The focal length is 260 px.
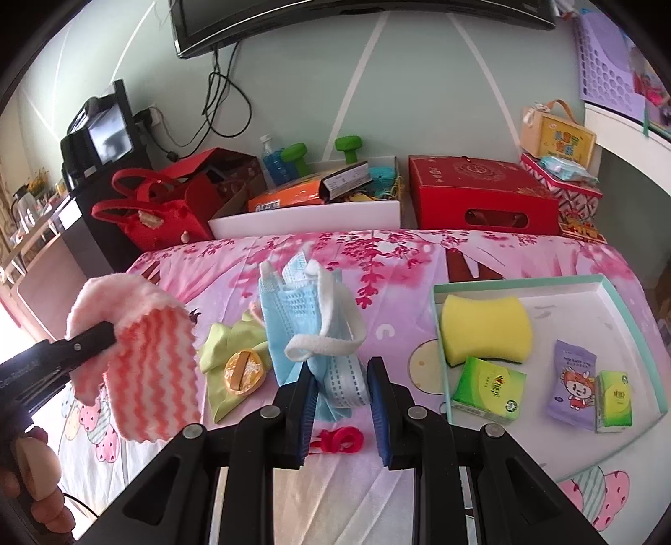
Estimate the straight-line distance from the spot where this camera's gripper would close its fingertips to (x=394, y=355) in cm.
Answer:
14.5

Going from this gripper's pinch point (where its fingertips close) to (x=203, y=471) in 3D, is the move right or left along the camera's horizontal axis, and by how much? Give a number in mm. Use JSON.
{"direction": "left", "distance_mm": 40}

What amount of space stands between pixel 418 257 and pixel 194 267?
0.405 m

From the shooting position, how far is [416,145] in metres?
0.603

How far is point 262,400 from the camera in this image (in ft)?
0.786

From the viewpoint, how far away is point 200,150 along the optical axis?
0.673 metres

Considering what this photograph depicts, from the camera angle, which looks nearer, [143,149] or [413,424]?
[413,424]

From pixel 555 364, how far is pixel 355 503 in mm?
240

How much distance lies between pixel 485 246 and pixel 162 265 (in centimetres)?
63.1

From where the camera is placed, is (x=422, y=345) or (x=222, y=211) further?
(x=222, y=211)

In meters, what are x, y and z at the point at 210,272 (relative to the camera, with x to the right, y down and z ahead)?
(-0.231, -0.042, 0.420)

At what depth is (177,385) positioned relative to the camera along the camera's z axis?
0.133 m

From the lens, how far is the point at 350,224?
0.459m

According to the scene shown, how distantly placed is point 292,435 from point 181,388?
11.0cm

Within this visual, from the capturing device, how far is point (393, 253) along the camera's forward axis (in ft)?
1.237

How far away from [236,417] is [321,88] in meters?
0.742

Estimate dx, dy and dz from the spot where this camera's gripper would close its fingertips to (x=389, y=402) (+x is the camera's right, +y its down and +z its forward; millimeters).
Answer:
(17, 2, -42)

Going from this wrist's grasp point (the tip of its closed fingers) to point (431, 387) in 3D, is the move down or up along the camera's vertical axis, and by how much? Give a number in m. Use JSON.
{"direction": "down", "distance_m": 0.052}

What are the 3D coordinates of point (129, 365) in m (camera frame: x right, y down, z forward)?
(-0.132, 0.044, 0.118)

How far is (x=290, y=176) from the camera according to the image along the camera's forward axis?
676 mm

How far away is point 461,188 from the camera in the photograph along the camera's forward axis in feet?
1.417

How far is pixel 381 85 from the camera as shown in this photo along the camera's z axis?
497mm

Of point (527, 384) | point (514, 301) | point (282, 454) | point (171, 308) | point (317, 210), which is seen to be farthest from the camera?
point (317, 210)

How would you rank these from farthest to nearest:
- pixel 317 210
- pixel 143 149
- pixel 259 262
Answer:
1. pixel 143 149
2. pixel 317 210
3. pixel 259 262

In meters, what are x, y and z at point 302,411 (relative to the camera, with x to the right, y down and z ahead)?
(-0.013, 0.040, 0.082)

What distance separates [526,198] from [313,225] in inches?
17.51

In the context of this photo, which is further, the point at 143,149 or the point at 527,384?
the point at 143,149
